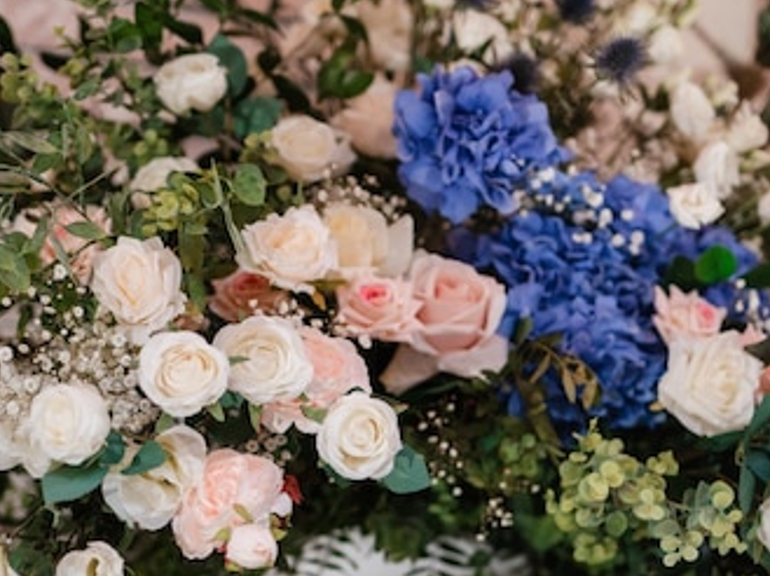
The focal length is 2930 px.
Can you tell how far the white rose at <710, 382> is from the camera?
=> Approximately 180.3 centimeters.
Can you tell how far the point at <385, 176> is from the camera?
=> Approximately 197.7 centimeters.
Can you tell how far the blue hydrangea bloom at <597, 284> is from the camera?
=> Approximately 190.8 centimeters.
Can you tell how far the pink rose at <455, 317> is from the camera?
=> Approximately 183.6 centimeters.
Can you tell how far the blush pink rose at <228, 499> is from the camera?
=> Approximately 169.5 centimeters.
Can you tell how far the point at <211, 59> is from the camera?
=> Approximately 192.9 centimeters.
